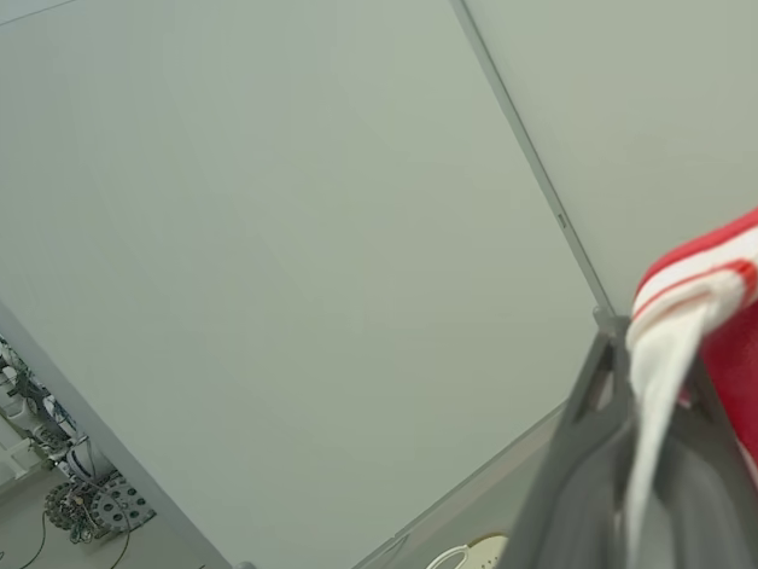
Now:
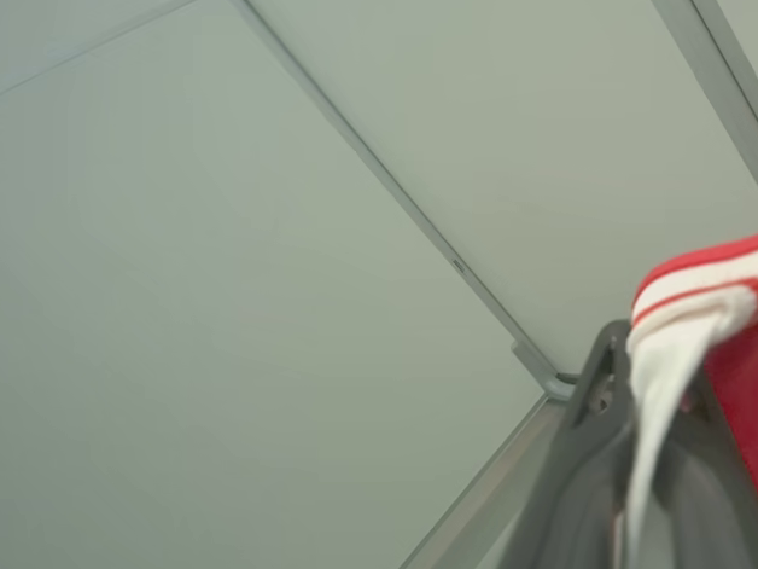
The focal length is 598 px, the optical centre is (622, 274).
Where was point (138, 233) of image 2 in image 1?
[280, 123]
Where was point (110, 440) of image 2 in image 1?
[216, 310]
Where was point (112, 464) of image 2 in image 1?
[214, 333]
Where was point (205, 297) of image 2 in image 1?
[327, 197]
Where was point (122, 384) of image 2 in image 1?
[238, 261]
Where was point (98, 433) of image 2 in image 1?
[207, 301]
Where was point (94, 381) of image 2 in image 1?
[214, 252]
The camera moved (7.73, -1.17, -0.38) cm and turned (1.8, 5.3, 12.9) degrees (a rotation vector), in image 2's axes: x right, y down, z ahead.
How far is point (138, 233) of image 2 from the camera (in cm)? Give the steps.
In image 1: (280, 123)
Lens distortion: too large to triangulate
Estimated depth ≈ 91.4 cm
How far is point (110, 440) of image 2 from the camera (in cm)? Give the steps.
In image 1: (216, 310)
Lens distortion: too large to triangulate
Estimated depth ≈ 88.8 cm
